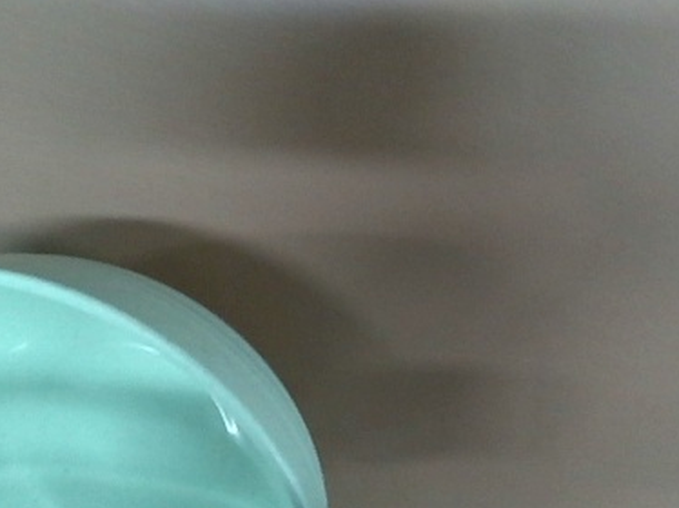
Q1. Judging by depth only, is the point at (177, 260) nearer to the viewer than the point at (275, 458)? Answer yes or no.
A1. no

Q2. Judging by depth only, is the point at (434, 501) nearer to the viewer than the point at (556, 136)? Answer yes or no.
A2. no

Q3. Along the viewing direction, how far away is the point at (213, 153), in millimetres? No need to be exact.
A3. ~172 millimeters

